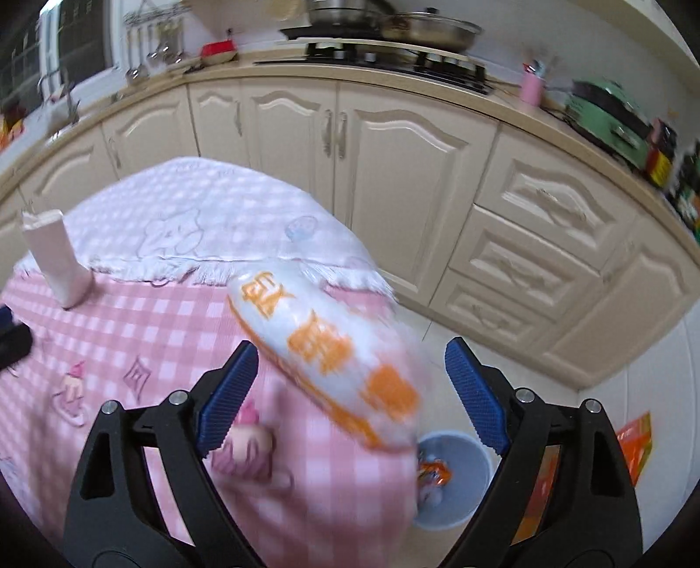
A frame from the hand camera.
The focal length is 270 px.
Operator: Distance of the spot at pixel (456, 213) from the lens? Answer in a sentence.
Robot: The spot at pixel (456, 213) appears at a camera distance of 64.3 cm.
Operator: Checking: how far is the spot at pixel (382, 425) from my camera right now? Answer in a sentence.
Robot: The range from the camera to the spot at pixel (382, 425) is 10.1 cm.
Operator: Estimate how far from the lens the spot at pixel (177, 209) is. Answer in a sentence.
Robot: From the lens, the spot at pixel (177, 209) is about 23.5 cm away.
